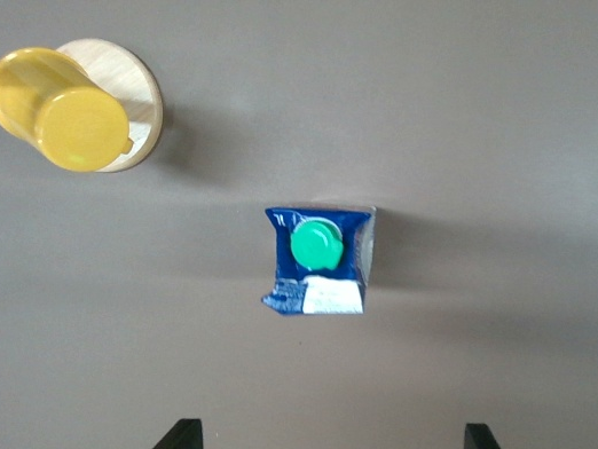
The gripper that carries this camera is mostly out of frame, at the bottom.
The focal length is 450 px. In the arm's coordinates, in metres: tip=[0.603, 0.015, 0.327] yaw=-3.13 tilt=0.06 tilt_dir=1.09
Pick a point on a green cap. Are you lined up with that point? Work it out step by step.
Green cap: pixel (316, 245)
Where the gripper would land: (361, 292)
Gap right in the image ≈ -0.022 m
Gap up in the image ≈ 0.066 m
Image right, in the arm's axes = (cos(yaw), sin(yaw)) = (cos(-3.13), sin(-3.13)) = (-1.000, -0.012)
Image up, in the arm's axes = (-sin(yaw), cos(yaw)) = (0.012, -1.000)
Move = gap right × image right + gap up × image up = -0.022 × (-1.000, -0.012) + 0.066 × (0.012, -1.000) = (0.023, -0.066) m
Target = tip + move = (0.603, 0.015) + (0.023, -0.066) = (0.626, -0.051) m
Distance to move = √(0.023² + (-0.066)²) = 0.070 m
Lined up (within 0.02 m)? 0.070 ≥ 0.02, so no
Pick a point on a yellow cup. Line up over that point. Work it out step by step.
Yellow cup: pixel (46, 102)
Where the gripper would land: (361, 292)
Gap right in the image ≈ -0.212 m
Gap up in the image ≈ 0.168 m
Image right, in the arm's axes = (cos(yaw), sin(yaw)) = (cos(-3.13), sin(-3.13)) = (-1.000, -0.012)
Image up, in the arm's axes = (-sin(yaw), cos(yaw)) = (0.012, -1.000)
Move = gap right × image right + gap up × image up = -0.212 × (-1.000, -0.012) + 0.168 × (0.012, -1.000) = (0.214, -0.165) m
Target = tip + move = (0.603, 0.015) + (0.214, -0.165) = (0.817, -0.150) m
Distance to move = √(0.214² + (-0.165)²) = 0.270 m
Already lined up (within 0.02 m)? 0.270 ≥ 0.02, so no
